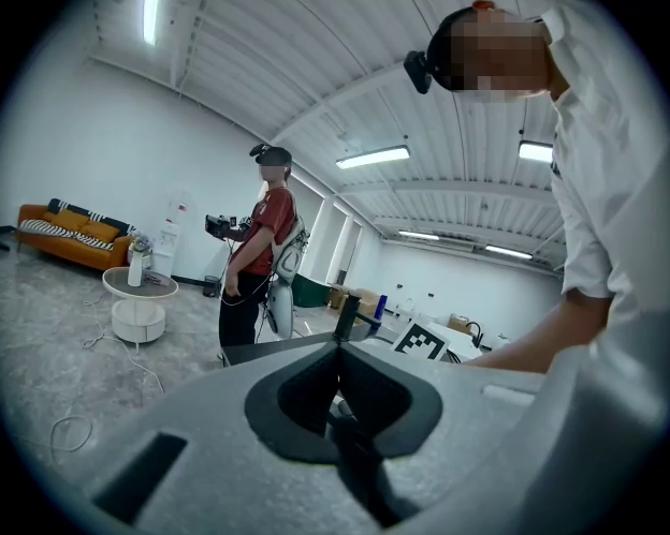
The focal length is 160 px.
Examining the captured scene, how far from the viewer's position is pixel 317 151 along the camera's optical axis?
266.7cm

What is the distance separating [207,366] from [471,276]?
5.77 metres

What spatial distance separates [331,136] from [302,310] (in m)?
3.18

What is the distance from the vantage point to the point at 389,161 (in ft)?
7.75

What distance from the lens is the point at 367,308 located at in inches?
137.50

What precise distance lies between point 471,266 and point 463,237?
894 millimetres

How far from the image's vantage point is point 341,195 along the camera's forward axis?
3.80m

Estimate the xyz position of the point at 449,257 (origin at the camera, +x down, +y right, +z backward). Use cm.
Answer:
(-27.7, 343.8, -426.9)

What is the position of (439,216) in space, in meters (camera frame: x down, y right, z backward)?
(-1.266, 2.580, -3.472)

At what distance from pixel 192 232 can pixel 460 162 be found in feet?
13.77

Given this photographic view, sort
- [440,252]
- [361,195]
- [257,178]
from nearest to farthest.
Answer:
1. [257,178]
2. [361,195]
3. [440,252]

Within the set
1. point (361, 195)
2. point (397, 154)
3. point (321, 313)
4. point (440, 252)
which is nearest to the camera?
point (397, 154)

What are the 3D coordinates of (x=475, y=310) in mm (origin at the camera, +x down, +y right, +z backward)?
(1254, 3987, -3693)

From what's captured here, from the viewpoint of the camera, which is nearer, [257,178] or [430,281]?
[257,178]

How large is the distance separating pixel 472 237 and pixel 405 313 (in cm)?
306.4

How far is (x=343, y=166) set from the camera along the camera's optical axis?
237.8cm

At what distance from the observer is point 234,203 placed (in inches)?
96.87

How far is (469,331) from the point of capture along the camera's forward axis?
9.898ft

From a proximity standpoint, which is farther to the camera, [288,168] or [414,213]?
[414,213]

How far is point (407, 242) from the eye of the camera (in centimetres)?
471.8

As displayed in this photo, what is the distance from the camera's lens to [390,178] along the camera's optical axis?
2834 mm

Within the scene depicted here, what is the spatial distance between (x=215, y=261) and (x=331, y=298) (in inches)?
104.33

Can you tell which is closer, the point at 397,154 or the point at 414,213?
the point at 397,154
